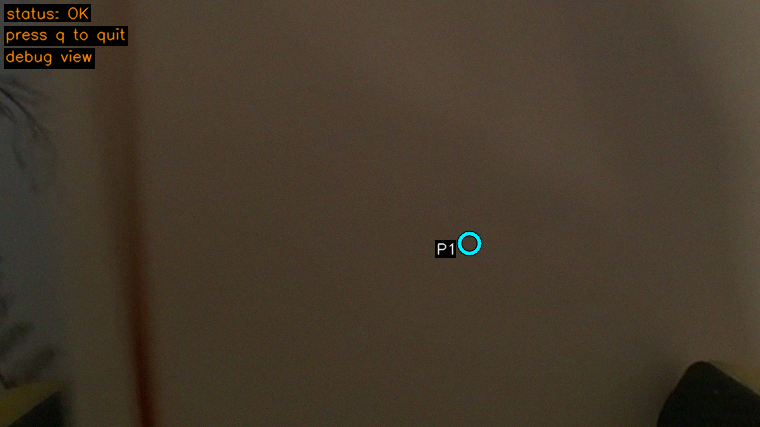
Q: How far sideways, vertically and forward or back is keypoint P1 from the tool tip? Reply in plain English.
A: From the current fingertip position, keypoint P1 is reached by moving 12 mm to the right, 22 mm up and 11 mm forward.
